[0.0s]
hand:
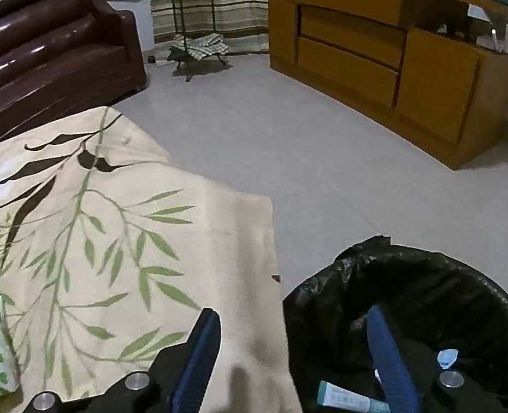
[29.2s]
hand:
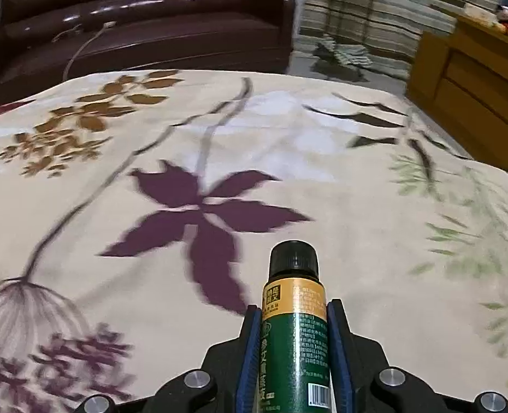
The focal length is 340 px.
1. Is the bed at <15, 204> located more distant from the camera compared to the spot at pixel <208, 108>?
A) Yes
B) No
B
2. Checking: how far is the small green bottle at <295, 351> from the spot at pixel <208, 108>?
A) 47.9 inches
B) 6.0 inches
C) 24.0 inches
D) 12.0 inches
D
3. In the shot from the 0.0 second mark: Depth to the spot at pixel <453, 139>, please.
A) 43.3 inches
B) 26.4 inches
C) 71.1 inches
A
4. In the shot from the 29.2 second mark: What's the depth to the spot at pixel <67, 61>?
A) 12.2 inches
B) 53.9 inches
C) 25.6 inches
B
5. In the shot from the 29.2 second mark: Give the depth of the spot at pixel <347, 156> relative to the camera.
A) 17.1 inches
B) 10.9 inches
B
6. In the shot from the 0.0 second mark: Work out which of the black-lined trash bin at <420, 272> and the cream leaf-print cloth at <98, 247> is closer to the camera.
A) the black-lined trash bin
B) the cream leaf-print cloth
B
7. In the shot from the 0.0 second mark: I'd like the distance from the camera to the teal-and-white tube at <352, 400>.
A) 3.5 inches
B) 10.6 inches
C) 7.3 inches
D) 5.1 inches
B
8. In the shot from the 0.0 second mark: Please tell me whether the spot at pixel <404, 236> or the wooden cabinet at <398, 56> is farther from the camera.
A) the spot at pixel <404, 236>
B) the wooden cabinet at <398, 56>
B
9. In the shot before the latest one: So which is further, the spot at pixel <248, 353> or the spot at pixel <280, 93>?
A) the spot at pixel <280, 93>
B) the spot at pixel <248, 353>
A
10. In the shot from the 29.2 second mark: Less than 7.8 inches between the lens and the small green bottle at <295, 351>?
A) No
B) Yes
B
